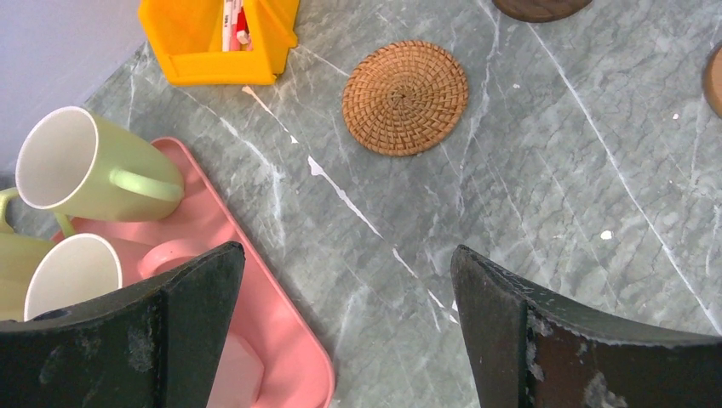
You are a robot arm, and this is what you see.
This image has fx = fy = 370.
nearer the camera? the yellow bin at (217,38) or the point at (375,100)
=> the point at (375,100)
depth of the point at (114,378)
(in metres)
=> around 0.072 m
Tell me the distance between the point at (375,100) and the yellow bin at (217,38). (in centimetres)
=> around 20.3 cm
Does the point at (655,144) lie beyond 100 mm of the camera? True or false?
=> true
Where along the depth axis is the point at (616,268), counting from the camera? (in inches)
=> around 9.6 in
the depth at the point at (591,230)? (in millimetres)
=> around 252 mm
